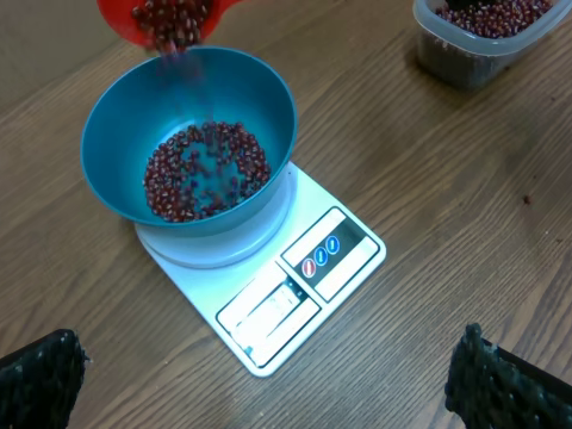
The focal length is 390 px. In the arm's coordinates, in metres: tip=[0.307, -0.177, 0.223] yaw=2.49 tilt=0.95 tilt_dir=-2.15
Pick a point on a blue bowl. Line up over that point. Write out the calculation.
Blue bowl: at (216, 84)
Spot straight below the gripper: (298, 398)
Gap right in the image ≈ -0.068 m
Gap up in the image ≈ 0.255 m
Image right, in the arm's axes = (cos(yaw), sin(yaw)) = (cos(2.49), sin(2.49)) = (-0.795, 0.606)
Image up, in the arm's axes = (-sin(yaw), cos(yaw)) = (-0.606, -0.795)
Move = gap right × image right + gap up × image up = -0.068 × (-0.795, 0.606) + 0.255 × (-0.606, -0.795) = (-0.100, -0.244) m
Target = tip + move = (0.307, -0.177) + (-0.100, -0.244) = (0.207, -0.421) m
Length of the move = √((-0.100)² + (-0.244)²) = 0.264 m
Lined up before moving (within 0.02 m)? 0.264 ≥ 0.02, so no
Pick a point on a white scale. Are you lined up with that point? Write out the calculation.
White scale: at (266, 275)
Spot straight below the gripper: (298, 398)
Gap right in the image ≈ -0.024 m
Gap up in the image ≈ 0.091 m
Image right, in the arm's axes = (cos(yaw), sin(yaw)) = (cos(2.49), sin(2.49)) = (-0.795, 0.606)
Image up, in the arm's axes = (-sin(yaw), cos(yaw)) = (-0.606, -0.795)
Move = gap right × image right + gap up × image up = -0.024 × (-0.795, 0.606) + 0.091 × (-0.606, -0.795) = (-0.036, -0.087) m
Target = tip + move = (0.307, -0.177) + (-0.036, -0.087) = (0.271, -0.264) m
Length of the move = √((-0.036)² + (-0.087)²) = 0.094 m
Lined up (within 0.02 m)? 0.094 ≥ 0.02, so no
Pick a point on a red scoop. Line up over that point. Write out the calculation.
Red scoop: at (136, 36)
Spot straight below the gripper: (298, 398)
Gap right in the image ≈ -0.082 m
Gap up in the image ≈ 0.177 m
Image right, in the arm's axes = (cos(yaw), sin(yaw)) = (cos(2.49), sin(2.49)) = (-0.795, 0.606)
Image up, in the arm's axes = (-sin(yaw), cos(yaw)) = (-0.606, -0.795)
Move = gap right × image right + gap up × image up = -0.082 × (-0.795, 0.606) + 0.177 × (-0.606, -0.795) = (-0.042, -0.190) m
Target = tip + move = (0.307, -0.177) + (-0.042, -0.190) = (0.265, -0.367) m
Length of the move = √((-0.042)² + (-0.190)²) = 0.195 m
Lined up before moving (within 0.02 m)? 0.195 ≥ 0.02, so no
